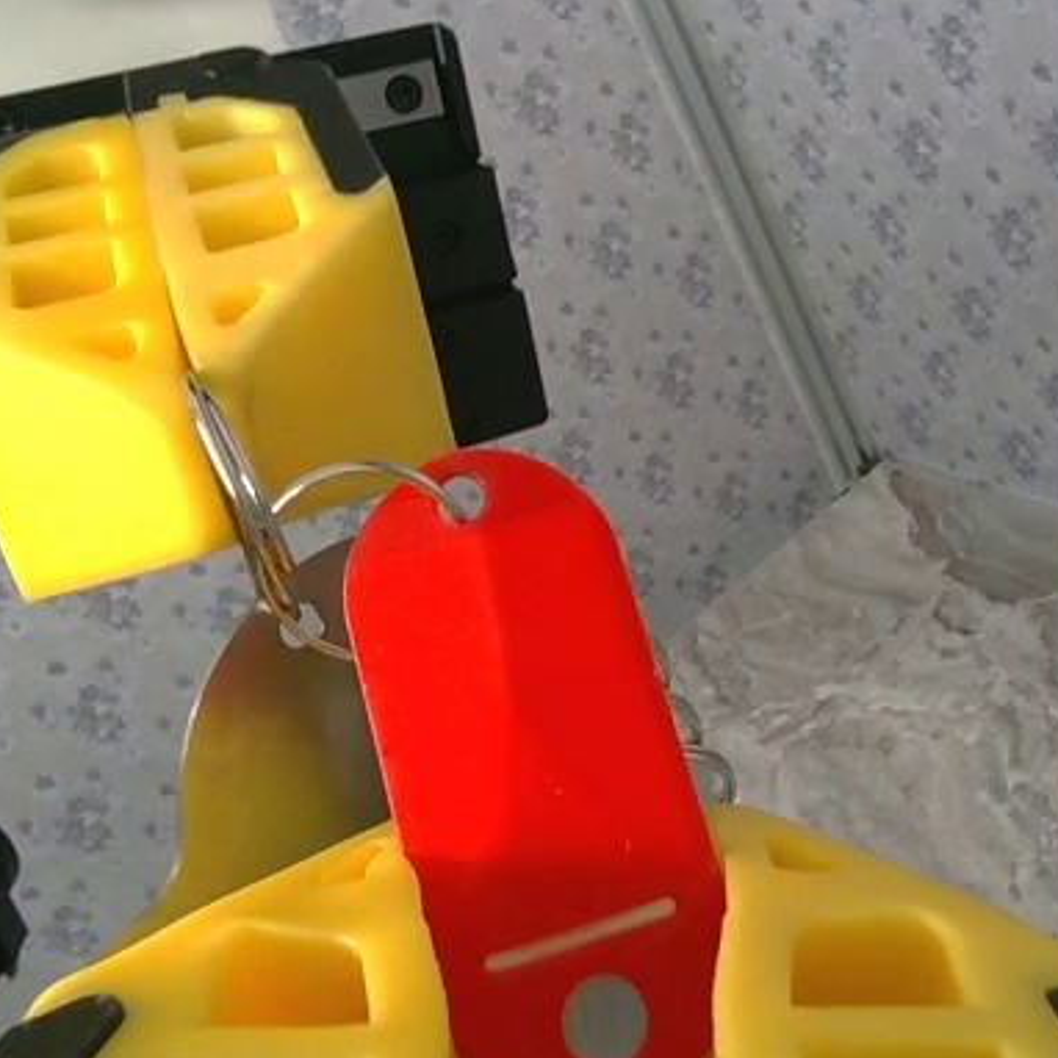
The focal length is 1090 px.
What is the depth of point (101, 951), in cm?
81.5
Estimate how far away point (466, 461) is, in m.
0.088
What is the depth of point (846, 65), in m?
0.739
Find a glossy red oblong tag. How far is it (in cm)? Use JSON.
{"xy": [555, 837], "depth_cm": 7.7}
